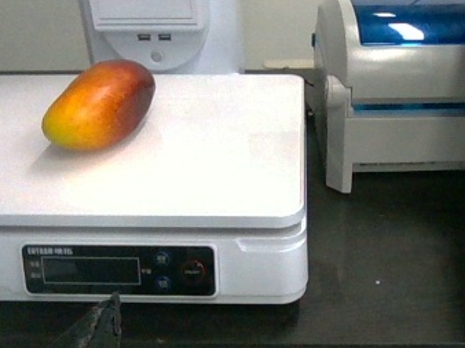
The mango within 20 centimetres of the fingers' ends? True or false?
False.
Does reaching the blue-topped label printer mean moving the hand left or right?
Right.
Would the gripper still be short of the blue-topped label printer after advancing 20 centimetres in the direction it points? True or false?
True.
